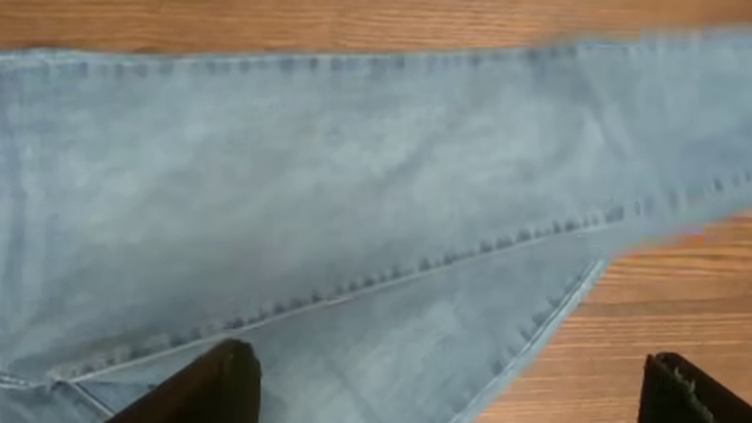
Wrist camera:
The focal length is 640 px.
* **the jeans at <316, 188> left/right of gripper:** left
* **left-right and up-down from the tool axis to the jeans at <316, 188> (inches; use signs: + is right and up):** (-4, -6)
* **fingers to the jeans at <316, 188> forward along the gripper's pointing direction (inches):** 13
